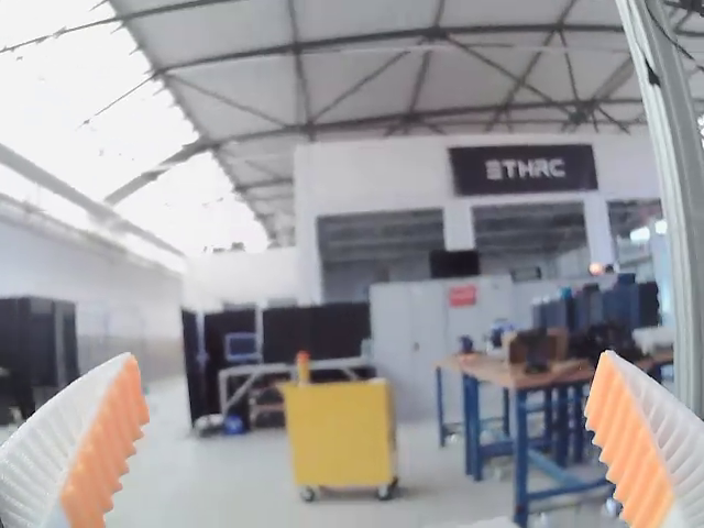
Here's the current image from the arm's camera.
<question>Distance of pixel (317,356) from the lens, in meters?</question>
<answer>6.83</answer>
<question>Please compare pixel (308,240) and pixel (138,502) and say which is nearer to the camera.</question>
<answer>pixel (138,502)</answer>
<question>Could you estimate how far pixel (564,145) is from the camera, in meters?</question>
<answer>6.56</answer>
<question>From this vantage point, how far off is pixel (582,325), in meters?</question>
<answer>3.25</answer>
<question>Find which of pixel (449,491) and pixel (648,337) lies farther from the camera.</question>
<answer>pixel (449,491)</answer>
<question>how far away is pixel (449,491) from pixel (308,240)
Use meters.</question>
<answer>3.95</answer>
